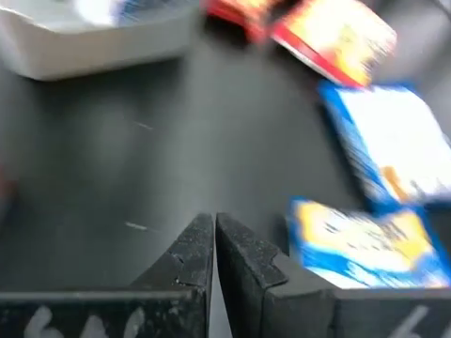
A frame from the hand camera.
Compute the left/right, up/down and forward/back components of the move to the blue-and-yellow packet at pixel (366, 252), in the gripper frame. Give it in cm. Right: 12.3 centimeters, down: 7.7 centimeters, forward: 9.4 centimeters
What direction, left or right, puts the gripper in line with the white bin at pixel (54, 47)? Left
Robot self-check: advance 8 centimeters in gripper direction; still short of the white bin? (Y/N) Y
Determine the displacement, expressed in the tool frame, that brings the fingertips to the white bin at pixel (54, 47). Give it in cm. Left: 11.9 centimeters, up: 6.7 centimeters, forward: 17.0 centimeters
